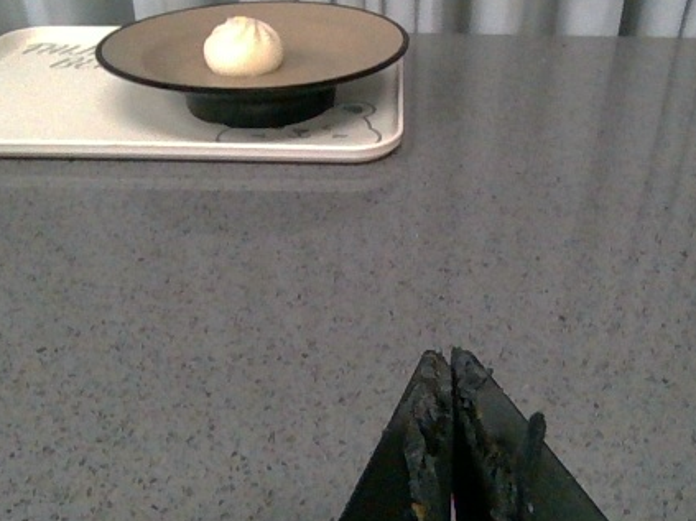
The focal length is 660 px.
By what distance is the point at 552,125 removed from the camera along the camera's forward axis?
0.468 metres

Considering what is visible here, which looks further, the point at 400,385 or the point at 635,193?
the point at 635,193

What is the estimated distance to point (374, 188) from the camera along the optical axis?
39.2 centimetres

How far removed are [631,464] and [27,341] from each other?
24.3cm

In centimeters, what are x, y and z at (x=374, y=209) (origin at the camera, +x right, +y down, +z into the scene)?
(1.5, -2.9, 37.1)

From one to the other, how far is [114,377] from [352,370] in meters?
0.094

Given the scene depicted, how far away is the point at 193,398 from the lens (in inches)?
10.05

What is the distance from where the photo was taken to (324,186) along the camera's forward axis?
0.394m

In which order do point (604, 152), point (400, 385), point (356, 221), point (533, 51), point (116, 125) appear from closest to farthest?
point (400, 385)
point (356, 221)
point (604, 152)
point (116, 125)
point (533, 51)

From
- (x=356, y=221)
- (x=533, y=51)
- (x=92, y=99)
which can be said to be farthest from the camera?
(x=533, y=51)

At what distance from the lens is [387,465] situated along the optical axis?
0.074 meters

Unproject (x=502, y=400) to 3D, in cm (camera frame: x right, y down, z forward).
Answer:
(2.0, 1.8, 8.6)

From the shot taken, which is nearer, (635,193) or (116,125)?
(635,193)

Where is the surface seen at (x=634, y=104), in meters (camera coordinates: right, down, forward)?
(0.228, -0.124, 0.503)

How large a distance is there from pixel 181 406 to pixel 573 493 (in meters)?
0.203

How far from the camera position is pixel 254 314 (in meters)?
0.295

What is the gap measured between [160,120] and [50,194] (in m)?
0.112

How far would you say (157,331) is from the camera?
0.943 ft

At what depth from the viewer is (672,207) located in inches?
14.57

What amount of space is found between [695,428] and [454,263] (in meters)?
0.130

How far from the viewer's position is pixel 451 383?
9.0cm

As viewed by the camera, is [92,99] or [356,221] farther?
[92,99]

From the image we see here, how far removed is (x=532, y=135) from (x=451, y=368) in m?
0.391
